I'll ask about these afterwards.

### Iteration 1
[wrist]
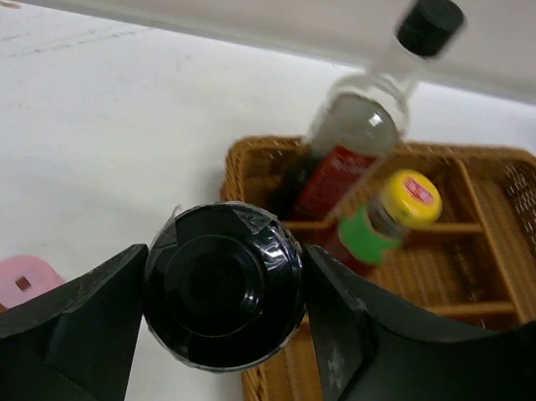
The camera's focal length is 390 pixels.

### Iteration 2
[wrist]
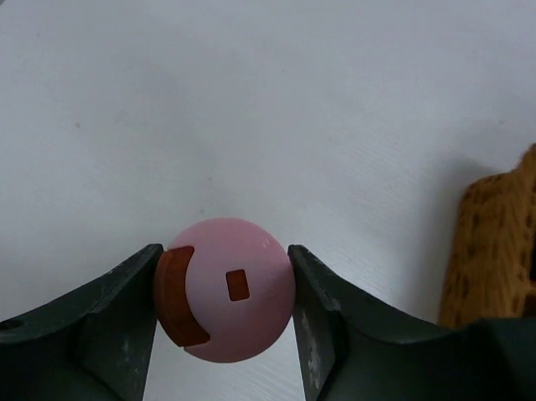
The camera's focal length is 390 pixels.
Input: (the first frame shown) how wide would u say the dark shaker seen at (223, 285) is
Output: approx. 0.053 m
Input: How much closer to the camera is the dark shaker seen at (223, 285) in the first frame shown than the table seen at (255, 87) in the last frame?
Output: 0.166 m
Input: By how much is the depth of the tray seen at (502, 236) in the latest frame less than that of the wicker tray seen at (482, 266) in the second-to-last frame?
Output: 0.178 m
